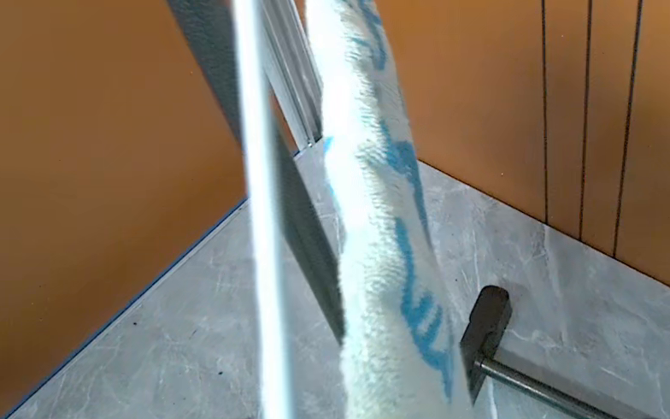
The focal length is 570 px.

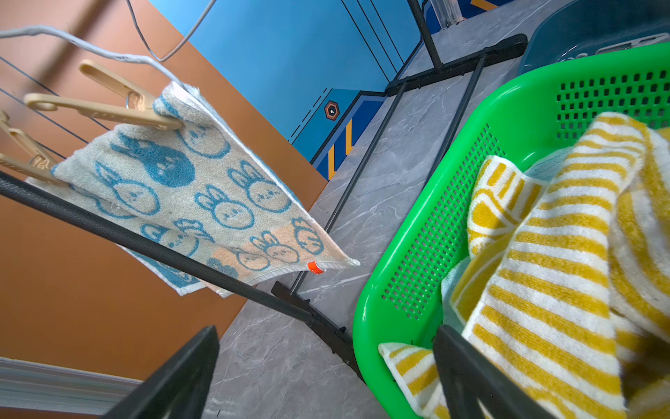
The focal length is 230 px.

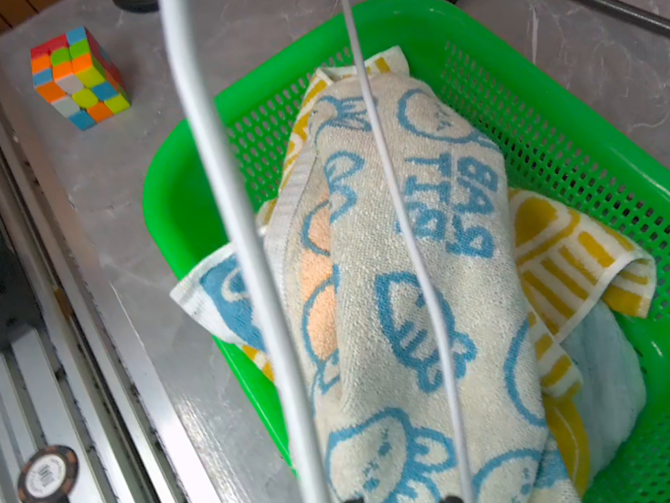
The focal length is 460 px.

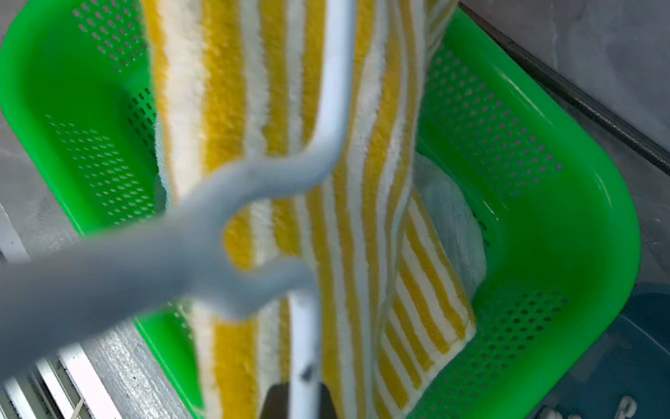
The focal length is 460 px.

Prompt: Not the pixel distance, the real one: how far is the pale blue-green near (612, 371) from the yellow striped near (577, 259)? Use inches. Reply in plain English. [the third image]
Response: Somewhere around 3 in.

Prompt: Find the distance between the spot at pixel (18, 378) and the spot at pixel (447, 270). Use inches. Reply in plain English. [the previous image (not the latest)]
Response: Just about 15 in.

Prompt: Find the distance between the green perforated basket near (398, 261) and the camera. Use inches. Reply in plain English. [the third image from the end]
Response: Estimated at 11 in.

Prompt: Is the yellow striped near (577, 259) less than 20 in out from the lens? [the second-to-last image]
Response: yes

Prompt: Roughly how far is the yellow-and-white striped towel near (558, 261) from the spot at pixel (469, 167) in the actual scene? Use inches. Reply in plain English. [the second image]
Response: ~7 in

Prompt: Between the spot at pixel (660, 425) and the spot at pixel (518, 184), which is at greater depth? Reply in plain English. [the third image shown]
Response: The spot at pixel (518, 184) lies farther out.

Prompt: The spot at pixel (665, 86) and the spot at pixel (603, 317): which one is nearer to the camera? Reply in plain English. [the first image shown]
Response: Closer: the spot at pixel (665, 86)

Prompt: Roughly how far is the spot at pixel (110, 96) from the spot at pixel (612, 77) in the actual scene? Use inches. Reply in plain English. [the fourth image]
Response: Approximately 17 in.

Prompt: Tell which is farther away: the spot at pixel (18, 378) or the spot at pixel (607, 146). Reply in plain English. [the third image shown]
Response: That would be the spot at pixel (18, 378).

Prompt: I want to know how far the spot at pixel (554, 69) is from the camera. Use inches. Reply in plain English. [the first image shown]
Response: The camera is 17 in from the spot at pixel (554, 69).

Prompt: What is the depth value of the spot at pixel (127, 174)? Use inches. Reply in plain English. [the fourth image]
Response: It's roughly 14 in from the lens.

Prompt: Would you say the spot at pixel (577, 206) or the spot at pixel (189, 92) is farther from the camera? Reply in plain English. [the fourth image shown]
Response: That would be the spot at pixel (577, 206).

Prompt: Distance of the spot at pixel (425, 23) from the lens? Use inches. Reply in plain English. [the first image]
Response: Maybe 20 in.

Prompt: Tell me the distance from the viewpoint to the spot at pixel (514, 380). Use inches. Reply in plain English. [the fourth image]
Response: About 10 in.

